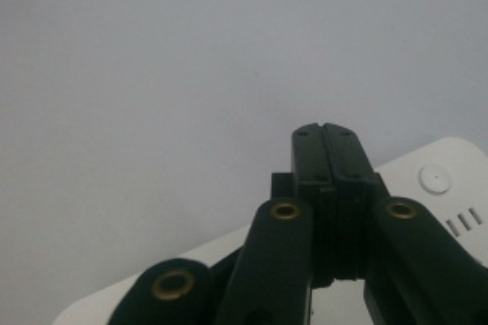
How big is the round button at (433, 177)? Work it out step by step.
Physical size: about 1.4 cm
Endpoints: (427, 164), (441, 193)
Size in pixels = sqrt((441 - 427)^2 + (193 - 164)^2) = 32 px
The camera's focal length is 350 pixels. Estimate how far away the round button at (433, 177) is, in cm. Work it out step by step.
Depth = focal length * physical size / size in pixels = 350 * 1.4 / 32 = 15.3 cm
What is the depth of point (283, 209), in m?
0.074
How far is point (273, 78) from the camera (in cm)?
22.7
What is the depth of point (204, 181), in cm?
19.1
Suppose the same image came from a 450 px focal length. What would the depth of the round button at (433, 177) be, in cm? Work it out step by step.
Depth = focal length * physical size / size in pixels = 450 * 1.4 / 32 = 19.7 cm
